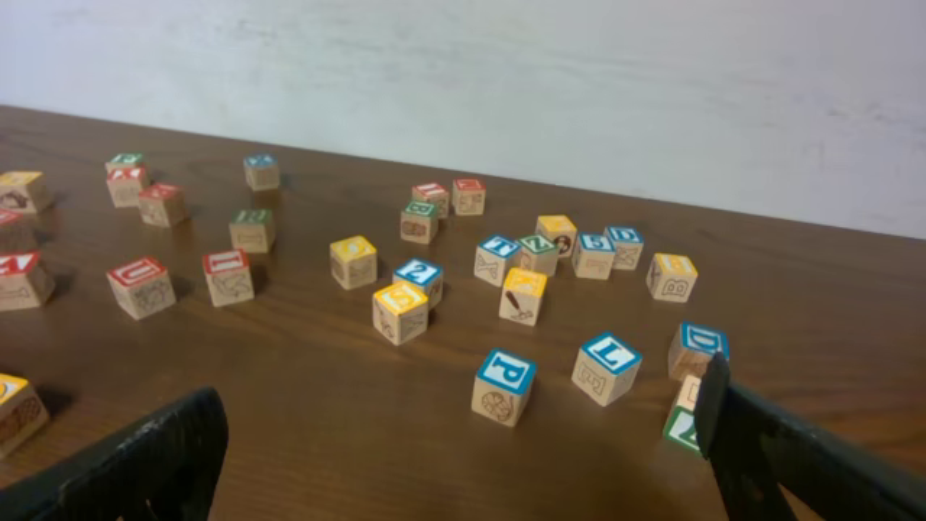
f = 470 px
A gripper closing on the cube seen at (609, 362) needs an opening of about 0.044 m.
